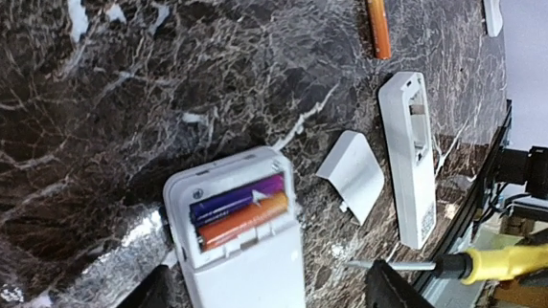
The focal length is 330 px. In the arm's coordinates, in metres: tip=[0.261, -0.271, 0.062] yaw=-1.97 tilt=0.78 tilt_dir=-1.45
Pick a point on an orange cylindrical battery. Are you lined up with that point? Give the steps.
Orange cylindrical battery: at (217, 233)
Where the gripper would land if lowered straight down: (218, 245)
Error right in the image ≈ 0.000 m
Error up in the image ≈ 0.004 m
Image right, in the arm's axes = (cos(yaw), sin(yaw)) = (cos(-1.97), sin(-1.97)) = (-0.389, -0.921)
Image up, in the arm's axes = (-sin(yaw), cos(yaw)) = (0.921, -0.389)
Move = error right * image right + error up * image up = 0.000 * (-0.389, -0.921) + 0.004 * (0.921, -0.389) = (0.004, -0.002) m
Goal = tip + move = (0.261, -0.271) + (0.004, -0.002) = (0.265, -0.273) m
Distance to move = sqrt(0.004^2 + (-0.002)^2) = 0.004 m
Lined up (within 0.02 m)? 0.004 < 0.02, so yes
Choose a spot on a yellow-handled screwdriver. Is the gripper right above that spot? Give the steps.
Yellow-handled screwdriver: at (473, 265)
Where the gripper would land if lowered straight down: (218, 245)
Error right in the image ≈ 0.096 m
Error up in the image ≈ -0.028 m
Image right, in the arm's axes = (cos(yaw), sin(yaw)) = (cos(-1.97), sin(-1.97)) = (-0.389, -0.921)
Image up, in the arm's axes = (-sin(yaw), cos(yaw)) = (0.921, -0.389)
Move = error right * image right + error up * image up = 0.096 * (-0.389, -0.921) + (-0.028) * (0.921, -0.389) = (-0.063, -0.078) m
Goal = tip + move = (0.261, -0.271) + (-0.063, -0.078) = (0.198, -0.349) m
Distance to move = sqrt((-0.063)^2 + (-0.078)^2) = 0.100 m
Lined up (within 0.02 m)? 0.100 >= 0.02, so no
